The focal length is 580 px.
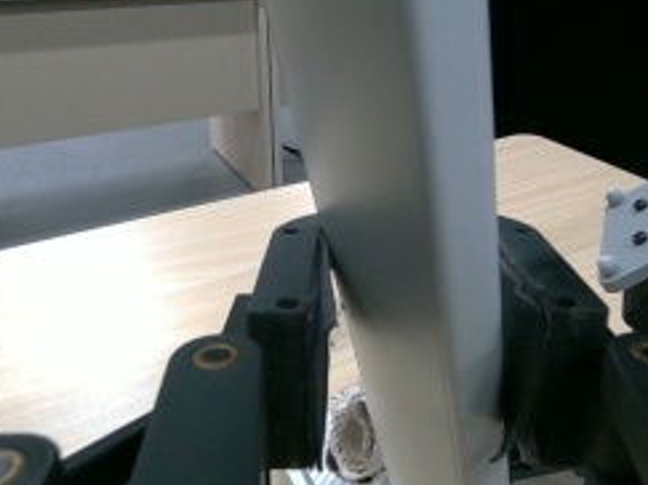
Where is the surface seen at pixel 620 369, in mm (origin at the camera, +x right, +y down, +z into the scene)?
(35, 15, 66)

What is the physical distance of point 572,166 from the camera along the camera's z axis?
608mm

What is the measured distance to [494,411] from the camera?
0.281 feet

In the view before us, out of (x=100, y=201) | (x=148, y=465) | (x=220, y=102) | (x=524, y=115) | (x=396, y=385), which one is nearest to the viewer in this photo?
(x=148, y=465)

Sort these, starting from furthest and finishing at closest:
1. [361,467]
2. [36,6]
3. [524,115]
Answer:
[524,115] > [36,6] > [361,467]

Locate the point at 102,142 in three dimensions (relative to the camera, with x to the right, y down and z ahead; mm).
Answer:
(-908, -413, 2414)

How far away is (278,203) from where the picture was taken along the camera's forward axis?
0.535m

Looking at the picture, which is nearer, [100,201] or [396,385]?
[396,385]

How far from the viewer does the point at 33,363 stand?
35.4 centimetres

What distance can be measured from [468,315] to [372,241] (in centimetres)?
1.9

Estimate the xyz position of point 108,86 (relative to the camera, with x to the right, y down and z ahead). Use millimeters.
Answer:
(-564, -410, 1531)

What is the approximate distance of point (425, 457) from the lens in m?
0.099

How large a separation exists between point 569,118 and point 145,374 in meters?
1.327

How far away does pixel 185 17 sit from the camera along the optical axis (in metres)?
1.528

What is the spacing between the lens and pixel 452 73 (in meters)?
0.057

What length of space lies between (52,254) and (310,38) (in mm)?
436

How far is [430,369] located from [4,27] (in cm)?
157.2

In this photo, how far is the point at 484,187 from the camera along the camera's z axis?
0.066 meters

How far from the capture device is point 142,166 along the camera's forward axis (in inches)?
87.23

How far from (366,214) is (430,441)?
40 mm

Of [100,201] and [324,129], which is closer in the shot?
[324,129]

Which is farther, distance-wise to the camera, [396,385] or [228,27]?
[228,27]

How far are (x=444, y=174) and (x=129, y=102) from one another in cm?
164.7
